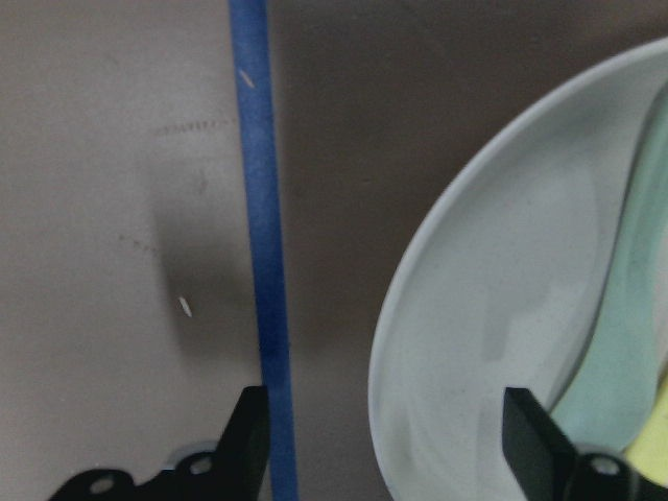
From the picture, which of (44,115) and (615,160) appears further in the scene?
(615,160)

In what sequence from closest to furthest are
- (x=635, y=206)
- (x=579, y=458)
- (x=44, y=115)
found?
(x=579, y=458) → (x=44, y=115) → (x=635, y=206)

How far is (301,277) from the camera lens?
16.8cm

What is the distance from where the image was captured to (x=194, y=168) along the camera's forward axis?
150 mm

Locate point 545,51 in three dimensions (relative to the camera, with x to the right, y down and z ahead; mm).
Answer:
(66, -63, 152)

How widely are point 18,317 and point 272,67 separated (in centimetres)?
11.6

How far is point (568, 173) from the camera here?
162 millimetres

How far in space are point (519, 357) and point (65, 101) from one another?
17.7 cm

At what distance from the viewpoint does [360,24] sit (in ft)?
0.467

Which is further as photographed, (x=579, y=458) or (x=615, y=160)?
(x=615, y=160)

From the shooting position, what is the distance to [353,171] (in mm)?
157

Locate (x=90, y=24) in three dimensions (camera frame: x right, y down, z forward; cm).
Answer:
(-6.8, -6.3, 13.4)

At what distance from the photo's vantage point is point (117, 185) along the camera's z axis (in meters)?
0.149

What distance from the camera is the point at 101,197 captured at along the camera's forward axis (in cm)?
15.0

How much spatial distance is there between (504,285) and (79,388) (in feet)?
0.512

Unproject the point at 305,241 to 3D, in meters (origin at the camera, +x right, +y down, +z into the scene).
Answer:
(-0.011, -0.004, 0.163)

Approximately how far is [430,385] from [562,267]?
64 millimetres

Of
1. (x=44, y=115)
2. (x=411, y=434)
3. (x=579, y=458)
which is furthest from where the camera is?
(x=411, y=434)

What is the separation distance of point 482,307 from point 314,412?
0.076 m

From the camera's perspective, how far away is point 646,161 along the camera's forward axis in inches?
6.10

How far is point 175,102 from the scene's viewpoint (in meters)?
0.143

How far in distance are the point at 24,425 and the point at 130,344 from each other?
0.051m

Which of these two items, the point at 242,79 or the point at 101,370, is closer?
the point at 242,79
